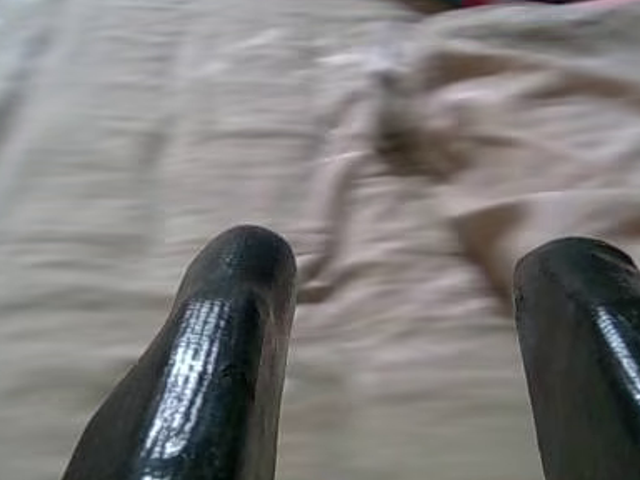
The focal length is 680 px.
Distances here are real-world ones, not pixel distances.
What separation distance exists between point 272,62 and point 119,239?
0.930 ft

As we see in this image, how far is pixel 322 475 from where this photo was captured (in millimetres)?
375

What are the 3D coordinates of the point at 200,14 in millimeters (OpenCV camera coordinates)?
(-136, -260, 782)

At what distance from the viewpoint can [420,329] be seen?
45.9 centimetres

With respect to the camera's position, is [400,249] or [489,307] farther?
[400,249]

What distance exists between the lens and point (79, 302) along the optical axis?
0.472m

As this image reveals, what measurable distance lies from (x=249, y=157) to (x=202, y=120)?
70 mm

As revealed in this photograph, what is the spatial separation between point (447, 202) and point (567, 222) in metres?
0.136

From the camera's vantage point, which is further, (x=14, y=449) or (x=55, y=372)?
(x=55, y=372)

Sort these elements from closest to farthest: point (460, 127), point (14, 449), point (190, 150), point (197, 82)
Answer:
point (14, 449) < point (460, 127) < point (190, 150) < point (197, 82)

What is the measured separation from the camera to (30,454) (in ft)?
1.271

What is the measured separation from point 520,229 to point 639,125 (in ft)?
0.402

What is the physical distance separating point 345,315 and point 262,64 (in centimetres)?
34.3

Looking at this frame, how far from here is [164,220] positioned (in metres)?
0.537

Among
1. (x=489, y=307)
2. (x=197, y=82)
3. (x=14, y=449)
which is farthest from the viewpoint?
(x=197, y=82)

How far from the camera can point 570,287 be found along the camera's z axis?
80 millimetres

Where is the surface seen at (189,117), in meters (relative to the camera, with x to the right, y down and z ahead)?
(-0.121, -0.114, 0.636)

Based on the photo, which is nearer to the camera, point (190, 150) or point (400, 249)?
point (400, 249)

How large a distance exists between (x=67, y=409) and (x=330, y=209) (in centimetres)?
24.9

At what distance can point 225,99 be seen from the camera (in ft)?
2.164

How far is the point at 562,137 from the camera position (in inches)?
18.03

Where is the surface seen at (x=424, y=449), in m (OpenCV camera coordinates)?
(0.061, 0.121, 0.387)

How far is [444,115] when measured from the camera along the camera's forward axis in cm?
53.7
